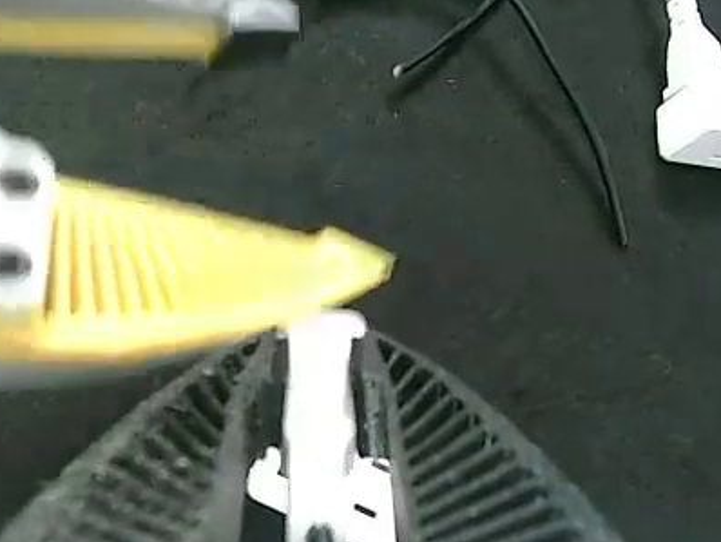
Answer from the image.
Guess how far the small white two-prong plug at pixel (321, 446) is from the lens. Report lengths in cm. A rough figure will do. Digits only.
12

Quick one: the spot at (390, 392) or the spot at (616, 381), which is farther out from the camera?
spot at (616, 381)

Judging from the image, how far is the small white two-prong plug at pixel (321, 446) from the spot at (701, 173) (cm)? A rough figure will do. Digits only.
21

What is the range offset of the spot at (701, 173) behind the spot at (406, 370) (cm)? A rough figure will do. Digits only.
16

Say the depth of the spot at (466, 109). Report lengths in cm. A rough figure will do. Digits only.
27

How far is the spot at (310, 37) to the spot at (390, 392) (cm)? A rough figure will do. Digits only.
18

